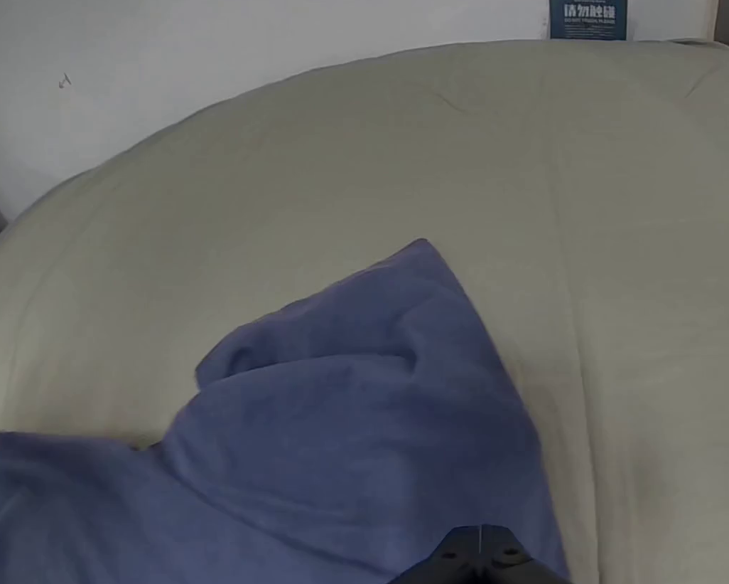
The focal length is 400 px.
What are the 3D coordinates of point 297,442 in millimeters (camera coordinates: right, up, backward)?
(-34, -68, -182)

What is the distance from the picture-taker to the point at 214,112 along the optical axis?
758 millimetres

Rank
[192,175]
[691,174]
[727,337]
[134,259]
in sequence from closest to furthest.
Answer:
1. [727,337]
2. [691,174]
3. [134,259]
4. [192,175]

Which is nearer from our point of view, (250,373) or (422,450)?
(422,450)

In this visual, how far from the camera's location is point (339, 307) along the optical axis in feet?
0.73

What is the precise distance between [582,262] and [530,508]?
143mm

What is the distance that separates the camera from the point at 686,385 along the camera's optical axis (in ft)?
0.46

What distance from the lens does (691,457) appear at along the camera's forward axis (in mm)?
120

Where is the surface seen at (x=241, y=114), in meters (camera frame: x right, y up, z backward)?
(-0.223, 0.304, -0.656)

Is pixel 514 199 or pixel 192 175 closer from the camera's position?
pixel 514 199

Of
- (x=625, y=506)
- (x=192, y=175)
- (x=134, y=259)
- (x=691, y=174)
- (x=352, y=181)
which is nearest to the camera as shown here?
(x=625, y=506)

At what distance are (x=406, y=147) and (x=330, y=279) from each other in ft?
0.56

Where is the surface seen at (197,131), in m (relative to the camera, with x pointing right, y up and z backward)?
(-0.312, 0.290, -0.680)

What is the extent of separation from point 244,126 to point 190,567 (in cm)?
58.5

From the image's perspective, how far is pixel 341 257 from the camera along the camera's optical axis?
0.891 ft

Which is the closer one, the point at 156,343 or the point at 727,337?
the point at 727,337

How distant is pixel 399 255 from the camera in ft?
0.83

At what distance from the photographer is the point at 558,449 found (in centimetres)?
14.6

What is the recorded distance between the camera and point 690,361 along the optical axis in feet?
0.48

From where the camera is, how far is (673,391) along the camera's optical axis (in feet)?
0.46

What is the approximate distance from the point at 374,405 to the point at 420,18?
0.85m

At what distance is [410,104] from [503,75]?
5.61 inches

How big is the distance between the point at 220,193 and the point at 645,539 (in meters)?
0.46
